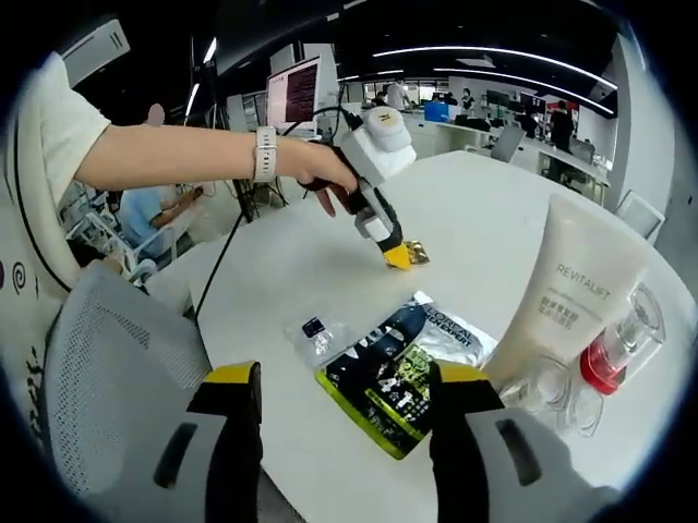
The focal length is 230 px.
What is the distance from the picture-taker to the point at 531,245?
0.323 meters

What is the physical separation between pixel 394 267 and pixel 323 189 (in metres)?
0.146

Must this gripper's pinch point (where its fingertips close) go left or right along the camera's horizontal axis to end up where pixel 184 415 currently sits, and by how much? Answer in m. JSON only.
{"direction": "left", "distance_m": 0.067}

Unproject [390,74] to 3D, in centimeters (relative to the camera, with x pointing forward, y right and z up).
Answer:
(411.1, 109.4, 453.1)

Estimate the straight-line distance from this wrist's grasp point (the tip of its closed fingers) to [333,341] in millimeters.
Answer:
114

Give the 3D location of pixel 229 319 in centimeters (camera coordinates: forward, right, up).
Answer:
(26.9, -15.2, -7.6)

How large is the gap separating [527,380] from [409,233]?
32.6cm

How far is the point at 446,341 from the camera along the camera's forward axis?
21.3cm

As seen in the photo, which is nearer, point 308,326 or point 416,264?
point 308,326

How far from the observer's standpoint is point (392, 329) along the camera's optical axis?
23.8cm

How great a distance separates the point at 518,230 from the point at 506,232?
0.040 metres

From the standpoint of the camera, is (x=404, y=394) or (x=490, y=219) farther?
(x=490, y=219)

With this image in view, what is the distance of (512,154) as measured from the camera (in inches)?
52.30

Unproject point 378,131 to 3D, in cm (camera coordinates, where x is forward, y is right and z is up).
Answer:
(19.8, 3.3, 12.9)

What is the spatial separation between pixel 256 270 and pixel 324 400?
229 millimetres

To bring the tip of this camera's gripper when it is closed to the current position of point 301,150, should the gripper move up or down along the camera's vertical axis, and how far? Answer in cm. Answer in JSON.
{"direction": "up", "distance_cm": 17.4}

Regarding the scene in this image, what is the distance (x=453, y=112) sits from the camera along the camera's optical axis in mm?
2105

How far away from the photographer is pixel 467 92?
11.970 ft

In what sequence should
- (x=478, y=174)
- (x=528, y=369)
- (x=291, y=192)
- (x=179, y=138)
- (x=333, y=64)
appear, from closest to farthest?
(x=528, y=369), (x=179, y=138), (x=478, y=174), (x=291, y=192), (x=333, y=64)

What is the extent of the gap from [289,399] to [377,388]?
0.084 m

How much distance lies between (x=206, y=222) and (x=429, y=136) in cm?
235.0

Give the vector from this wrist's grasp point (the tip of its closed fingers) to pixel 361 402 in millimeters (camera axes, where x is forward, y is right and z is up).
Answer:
(50, 3, -70)

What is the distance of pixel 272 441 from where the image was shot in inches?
5.93

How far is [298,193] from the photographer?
2.035 meters

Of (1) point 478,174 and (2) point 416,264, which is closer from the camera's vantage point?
(2) point 416,264

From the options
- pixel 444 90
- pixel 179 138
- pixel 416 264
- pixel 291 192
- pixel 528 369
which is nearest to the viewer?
pixel 528 369

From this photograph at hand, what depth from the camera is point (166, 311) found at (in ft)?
0.770
